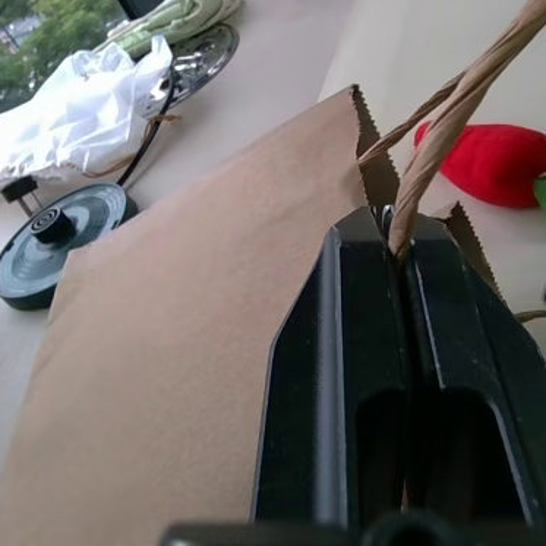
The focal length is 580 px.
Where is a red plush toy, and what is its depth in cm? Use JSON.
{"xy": [496, 161], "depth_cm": 29.3}
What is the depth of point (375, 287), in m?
0.070
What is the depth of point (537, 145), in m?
0.292
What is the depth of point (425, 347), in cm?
6.5
